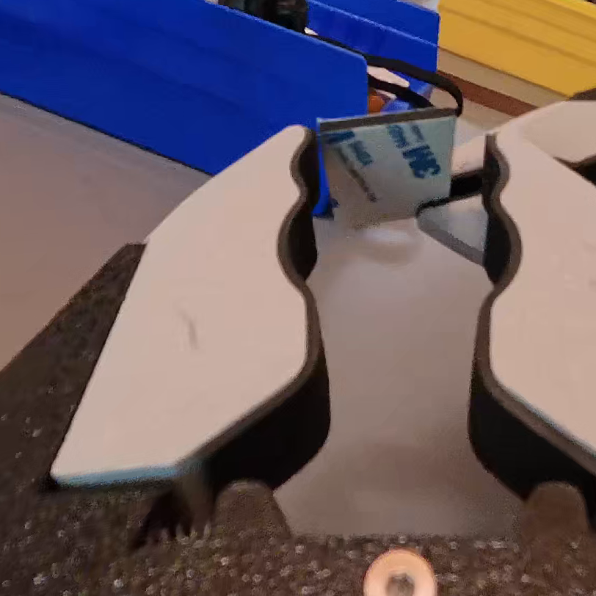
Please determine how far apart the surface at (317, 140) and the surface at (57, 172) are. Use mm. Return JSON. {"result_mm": 244}
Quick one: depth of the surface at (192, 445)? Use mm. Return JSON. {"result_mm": 71}
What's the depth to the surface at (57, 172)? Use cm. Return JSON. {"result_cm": 33}
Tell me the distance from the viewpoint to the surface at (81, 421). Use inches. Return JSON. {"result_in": 3}
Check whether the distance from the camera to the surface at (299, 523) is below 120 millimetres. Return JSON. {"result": false}
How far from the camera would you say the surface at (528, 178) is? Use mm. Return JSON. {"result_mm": 99}
